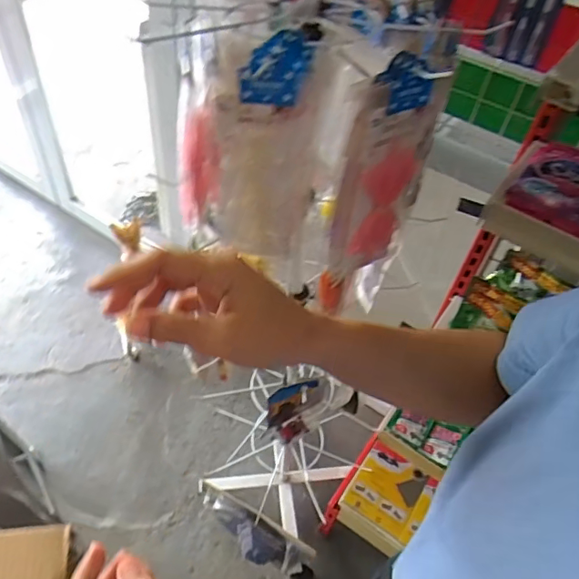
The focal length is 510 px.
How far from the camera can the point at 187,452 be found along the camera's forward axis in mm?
1471

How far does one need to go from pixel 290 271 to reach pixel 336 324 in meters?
0.563

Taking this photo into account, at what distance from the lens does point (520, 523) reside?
279mm

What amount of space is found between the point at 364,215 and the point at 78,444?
1.300 meters

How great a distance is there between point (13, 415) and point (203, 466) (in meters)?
0.607

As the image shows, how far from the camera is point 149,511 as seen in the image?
1.367 m

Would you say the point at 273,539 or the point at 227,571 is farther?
the point at 227,571

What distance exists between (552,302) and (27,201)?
2296mm

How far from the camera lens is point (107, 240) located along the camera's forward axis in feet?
6.853

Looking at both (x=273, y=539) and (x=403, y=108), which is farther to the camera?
(x=273, y=539)

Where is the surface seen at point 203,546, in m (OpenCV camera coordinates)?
(-0.221, 0.661, 1.315)

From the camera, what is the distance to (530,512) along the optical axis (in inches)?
10.91

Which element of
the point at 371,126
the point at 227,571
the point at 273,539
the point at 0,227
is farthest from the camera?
the point at 0,227

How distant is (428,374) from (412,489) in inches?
37.83

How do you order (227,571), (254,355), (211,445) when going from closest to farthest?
(254,355) < (227,571) < (211,445)

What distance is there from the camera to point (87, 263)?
191.8 centimetres

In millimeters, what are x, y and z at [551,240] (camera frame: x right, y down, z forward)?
(323, -60, 630)

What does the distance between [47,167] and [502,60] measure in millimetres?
1836

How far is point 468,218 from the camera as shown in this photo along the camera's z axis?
1175 mm

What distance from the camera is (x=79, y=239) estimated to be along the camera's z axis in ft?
6.846

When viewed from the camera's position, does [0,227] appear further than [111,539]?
Yes

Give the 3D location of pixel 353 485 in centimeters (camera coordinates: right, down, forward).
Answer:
(15.1, 46.3, 120.6)

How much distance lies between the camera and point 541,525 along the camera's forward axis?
267 mm
